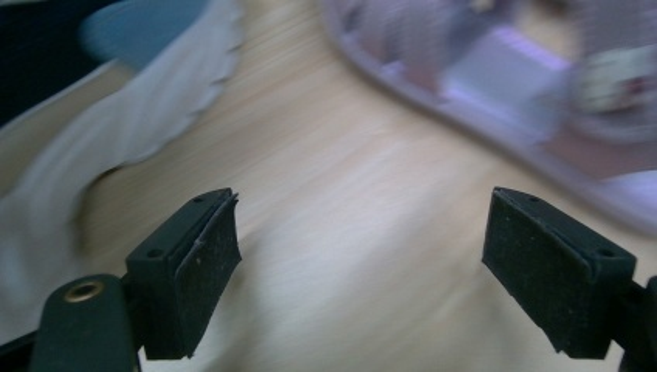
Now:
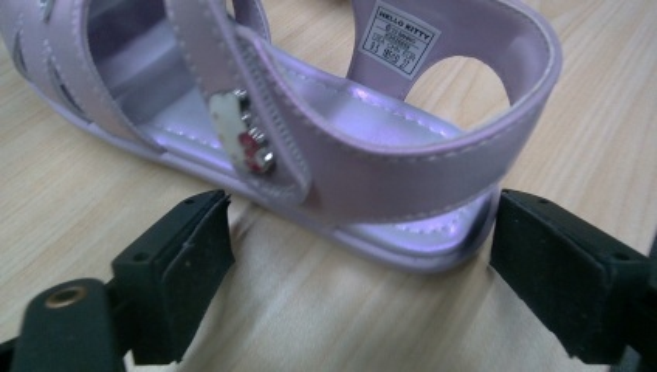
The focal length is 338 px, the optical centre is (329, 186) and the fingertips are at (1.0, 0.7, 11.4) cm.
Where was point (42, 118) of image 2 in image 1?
[324, 64]
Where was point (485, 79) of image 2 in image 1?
out of view
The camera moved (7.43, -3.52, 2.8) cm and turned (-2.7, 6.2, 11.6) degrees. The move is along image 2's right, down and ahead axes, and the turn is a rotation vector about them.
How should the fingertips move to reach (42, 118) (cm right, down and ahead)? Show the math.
Match in image 1: (324, 64)
Lens distortion: small
Corrected for the turn = (324, 64) rotated by (2.7, -6.2, -11.6) degrees = (260, 52)
Shift in x = 260 - 42 = 218 px
Pixels from centre = 260 - 329 = -69 px
Depth = (focal length * move right - pixels from centre * move ahead) / shift = (338 * 7.43 - (-69) * 2.8) / 218 = (2511.34 - (-193.2)) / 218 = 2704.54 / 218 = 12.4 cm
Right of the camera: about -10.7 cm
Down from the camera: about -2.5 cm
From the fingertips = (right, down, depth) - fingertips = (-10.7, -2.5, 12.4) - (1.0, 0.7, 11.4) = (-11.7, -3.2, 1.0) cm
Between the fingers? no
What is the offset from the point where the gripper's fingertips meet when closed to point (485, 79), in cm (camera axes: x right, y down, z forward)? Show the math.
Match in image 1: out of view, so can't triangulate
Depth: about 14.0 cm
Right of the camera: about 6.6 cm
Down from the camera: about -4.5 cm
From the fingertips = (right, down, depth) - fingertips = (6.6, -4.5, 14.0) - (1.0, 0.7, 11.4) = (5.6, -5.2, 2.6) cm
Between the fingers? no
